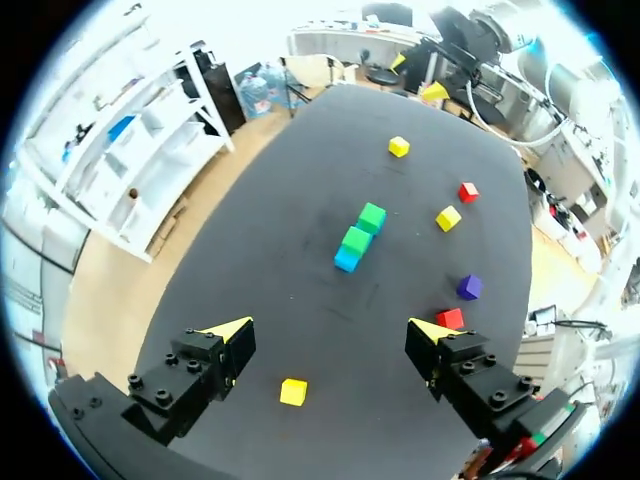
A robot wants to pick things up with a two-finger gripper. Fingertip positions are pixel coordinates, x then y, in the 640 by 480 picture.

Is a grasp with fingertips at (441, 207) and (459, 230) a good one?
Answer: Yes

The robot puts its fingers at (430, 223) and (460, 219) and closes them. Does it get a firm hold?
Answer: Yes

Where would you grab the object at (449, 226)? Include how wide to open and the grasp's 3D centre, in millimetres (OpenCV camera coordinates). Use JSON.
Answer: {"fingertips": [[437, 210], [458, 230]], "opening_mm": 54, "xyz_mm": [220, -45, 347]}

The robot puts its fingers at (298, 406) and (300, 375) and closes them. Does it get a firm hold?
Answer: Yes

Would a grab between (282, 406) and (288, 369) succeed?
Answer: Yes

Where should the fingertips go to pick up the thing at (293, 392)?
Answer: [[278, 386], [313, 393]]

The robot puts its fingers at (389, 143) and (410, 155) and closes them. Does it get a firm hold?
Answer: Yes

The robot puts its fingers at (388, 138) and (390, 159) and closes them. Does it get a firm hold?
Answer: No

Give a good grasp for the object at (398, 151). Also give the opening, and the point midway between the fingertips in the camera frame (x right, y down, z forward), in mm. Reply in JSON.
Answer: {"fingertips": [[388, 139], [401, 162]], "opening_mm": 79, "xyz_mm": [146, -210, 421]}

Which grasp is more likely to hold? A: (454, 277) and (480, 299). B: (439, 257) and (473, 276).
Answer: A

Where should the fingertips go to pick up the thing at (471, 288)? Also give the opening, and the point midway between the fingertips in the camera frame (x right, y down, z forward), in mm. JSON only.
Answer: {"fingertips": [[449, 280], [482, 297]], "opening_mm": 77, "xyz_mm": [231, 76, 294]}

